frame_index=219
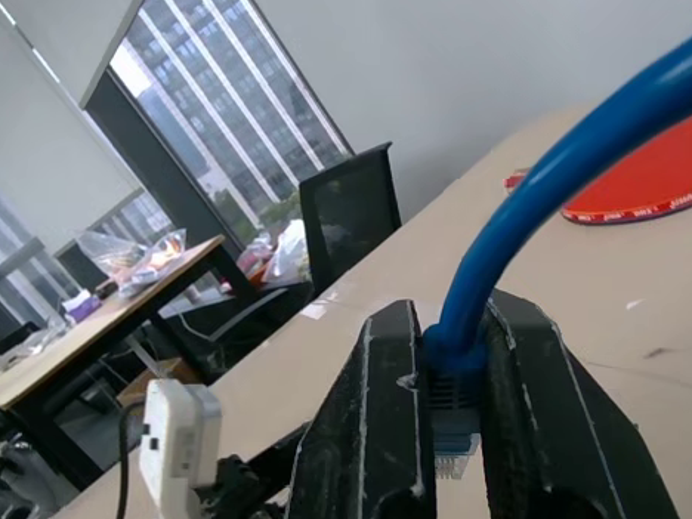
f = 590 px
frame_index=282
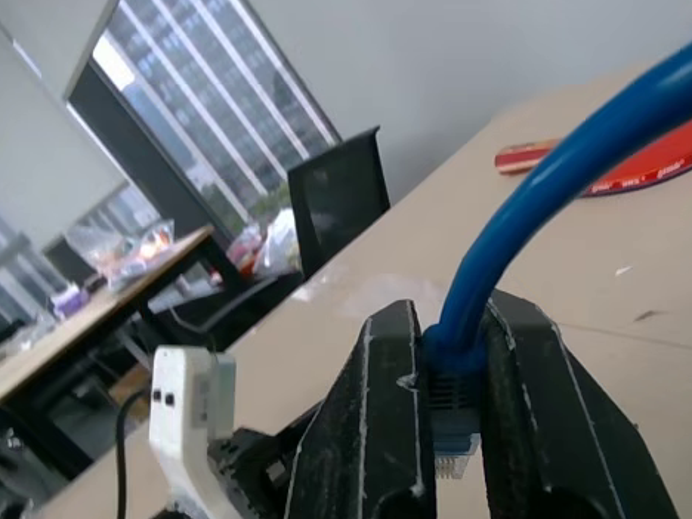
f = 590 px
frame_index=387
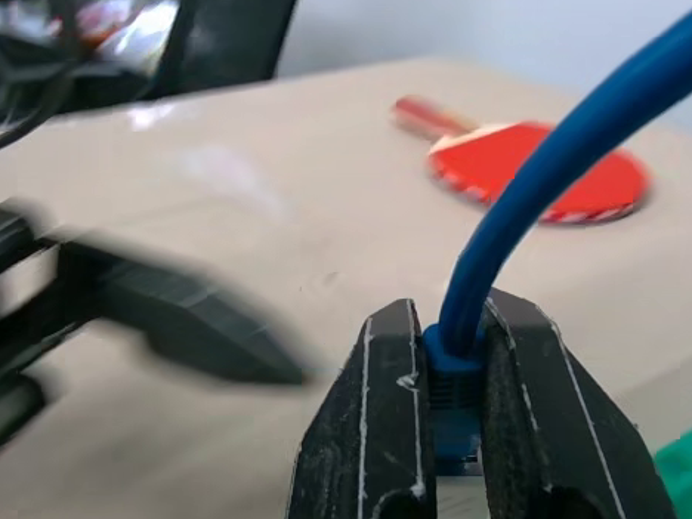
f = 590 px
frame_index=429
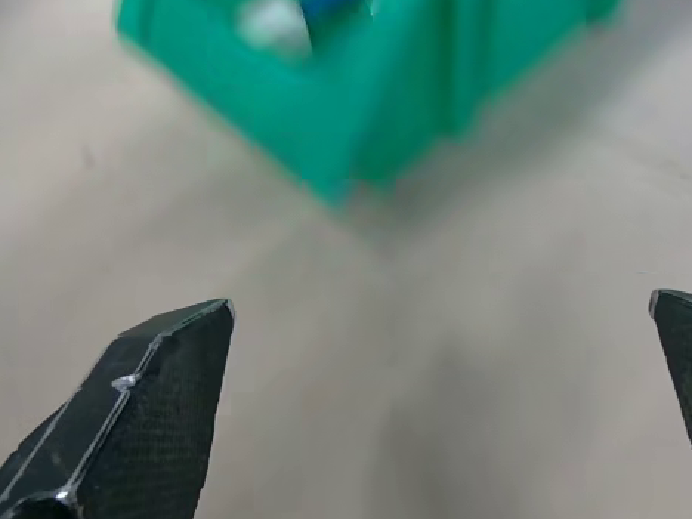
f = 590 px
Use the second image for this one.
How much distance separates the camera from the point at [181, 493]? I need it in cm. The depth is 26.2 centimetres.
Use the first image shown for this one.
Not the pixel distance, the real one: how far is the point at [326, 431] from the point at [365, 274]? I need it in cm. Approximately 60.4 centimetres.
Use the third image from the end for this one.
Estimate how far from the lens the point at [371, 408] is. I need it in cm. It's about 6.6 centimetres away.
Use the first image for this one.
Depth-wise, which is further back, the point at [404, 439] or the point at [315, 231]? Probably the point at [315, 231].
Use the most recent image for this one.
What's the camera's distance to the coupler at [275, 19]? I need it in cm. Maybe 22.3 centimetres.
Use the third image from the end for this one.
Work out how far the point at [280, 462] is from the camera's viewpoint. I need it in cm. That's 26.8 centimetres.
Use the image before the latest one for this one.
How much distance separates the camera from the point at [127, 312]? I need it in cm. Around 15.6 centimetres.
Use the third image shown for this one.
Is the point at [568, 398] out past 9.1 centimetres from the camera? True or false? False.
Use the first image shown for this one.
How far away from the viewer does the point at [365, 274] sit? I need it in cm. The point at [365, 274] sits about 67.2 centimetres away.
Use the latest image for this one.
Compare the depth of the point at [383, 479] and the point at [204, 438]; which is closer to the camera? The point at [204, 438] is closer to the camera.
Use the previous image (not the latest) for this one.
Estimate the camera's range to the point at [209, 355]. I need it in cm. It's roughly 14.7 centimetres from the lens.
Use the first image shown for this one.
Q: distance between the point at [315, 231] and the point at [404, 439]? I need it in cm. Straight line: 106.1 centimetres.
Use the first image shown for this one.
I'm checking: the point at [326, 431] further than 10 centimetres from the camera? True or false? False.
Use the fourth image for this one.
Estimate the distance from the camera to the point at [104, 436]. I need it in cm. Around 6.3 centimetres.
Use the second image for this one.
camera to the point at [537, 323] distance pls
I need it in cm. The point at [537, 323] sits about 7.7 centimetres away.
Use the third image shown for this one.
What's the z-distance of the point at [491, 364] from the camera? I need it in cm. Depth: 7.6 centimetres.
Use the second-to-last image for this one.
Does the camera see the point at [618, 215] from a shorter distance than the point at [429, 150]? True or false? True.
